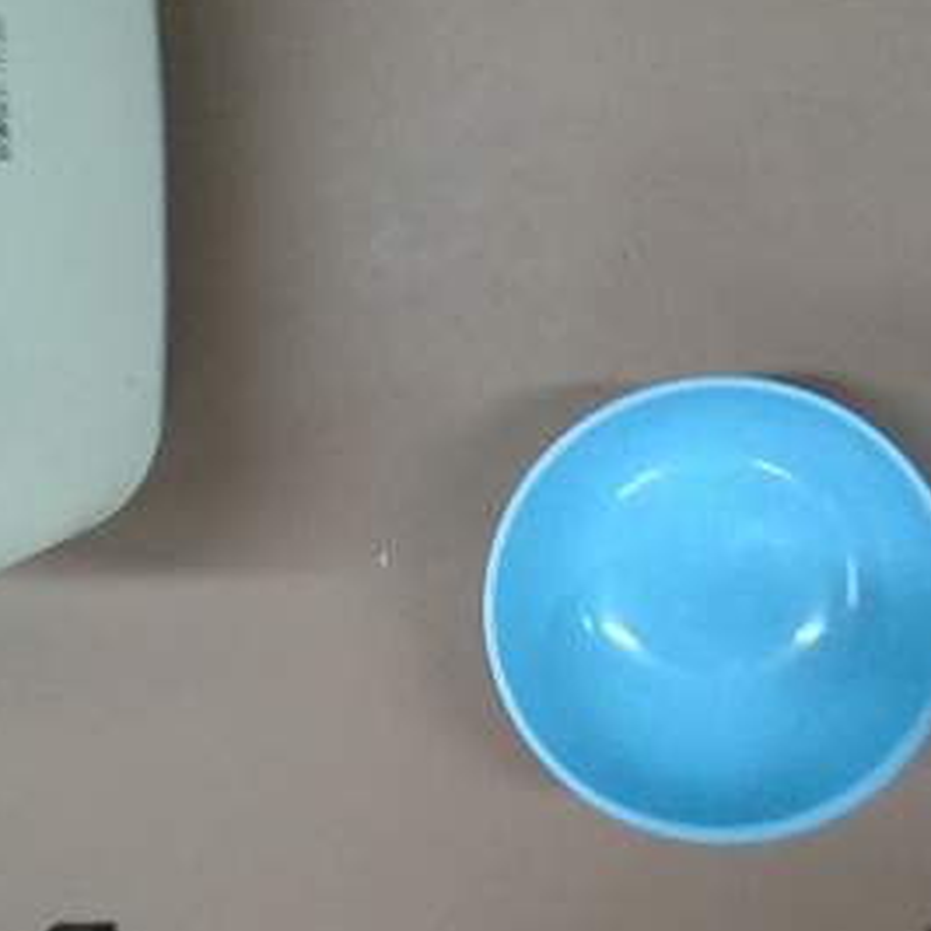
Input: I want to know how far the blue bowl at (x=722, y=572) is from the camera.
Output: The depth is 42 cm.
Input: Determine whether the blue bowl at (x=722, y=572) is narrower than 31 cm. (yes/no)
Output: Yes
